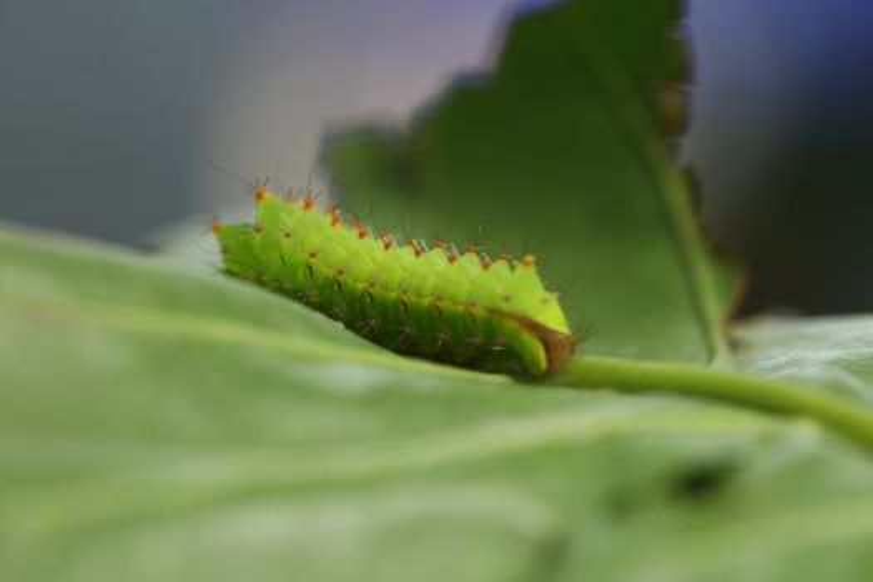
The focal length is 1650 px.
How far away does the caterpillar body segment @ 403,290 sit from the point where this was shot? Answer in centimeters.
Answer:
about 14.0 cm
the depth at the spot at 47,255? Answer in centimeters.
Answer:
about 10.6 cm
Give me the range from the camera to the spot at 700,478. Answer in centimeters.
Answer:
about 10.5 cm
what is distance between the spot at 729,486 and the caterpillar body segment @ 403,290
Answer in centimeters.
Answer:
about 4.3 cm
